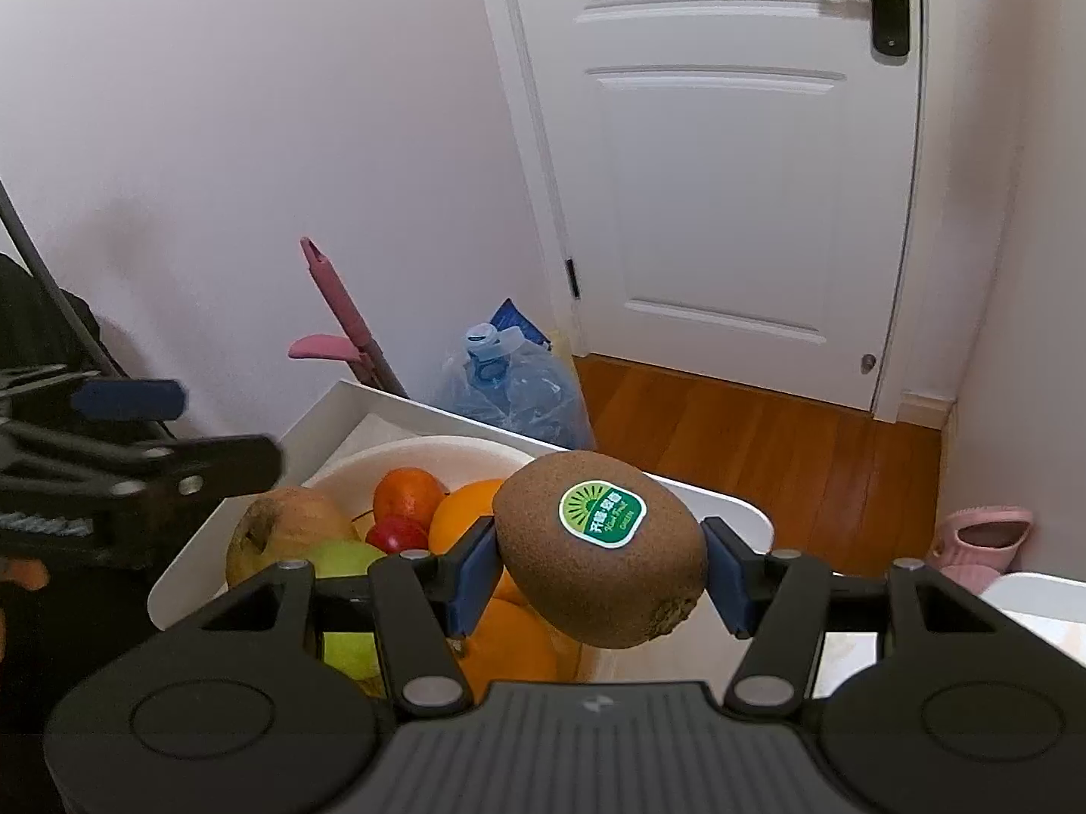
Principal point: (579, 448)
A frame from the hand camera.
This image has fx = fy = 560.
How is the pink slipper positioned relative to the camera? Give its x, y, z in centimeters, where the axes are x forward, y left, z up. -> (50.7, -42.4, -16.5)
Tell me the coordinates of the brown kiwi in the camera's frame of reference, where the axes are x forward, y left, z up, in centimeters. -> (11.0, -0.6, -4.1)
